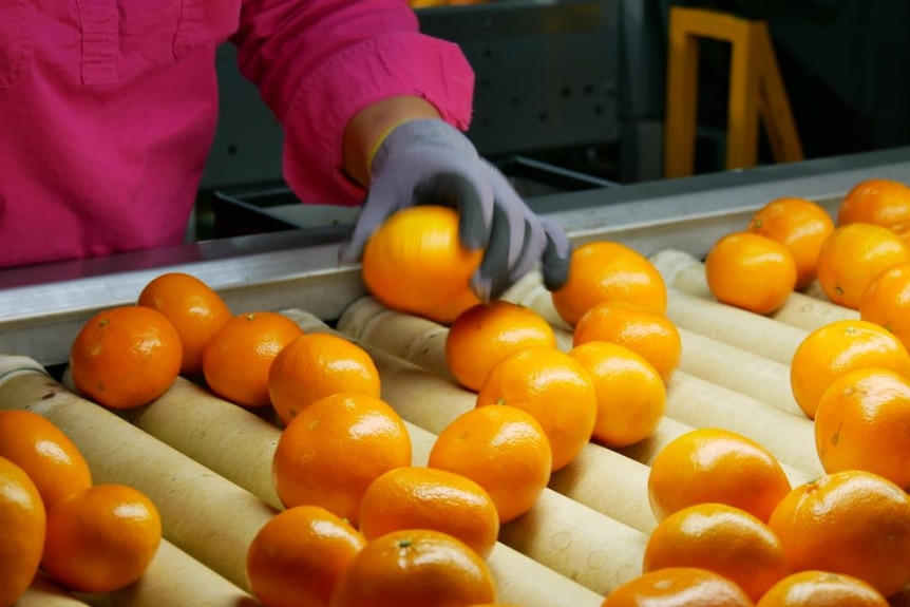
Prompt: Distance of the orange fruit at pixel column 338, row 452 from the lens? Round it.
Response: 1.2 metres.

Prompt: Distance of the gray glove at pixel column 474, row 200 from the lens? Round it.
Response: 1.3 metres.

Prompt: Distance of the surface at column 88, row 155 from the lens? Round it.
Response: 1.6 metres.

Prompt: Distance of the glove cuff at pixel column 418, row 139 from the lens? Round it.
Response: 1.4 metres.

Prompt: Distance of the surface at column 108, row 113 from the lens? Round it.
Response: 1.6 metres.

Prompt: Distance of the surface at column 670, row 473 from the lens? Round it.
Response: 1.2 metres.

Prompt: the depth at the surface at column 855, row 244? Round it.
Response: 1.5 metres.

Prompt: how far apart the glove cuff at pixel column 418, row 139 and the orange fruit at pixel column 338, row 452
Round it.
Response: 0.3 metres.

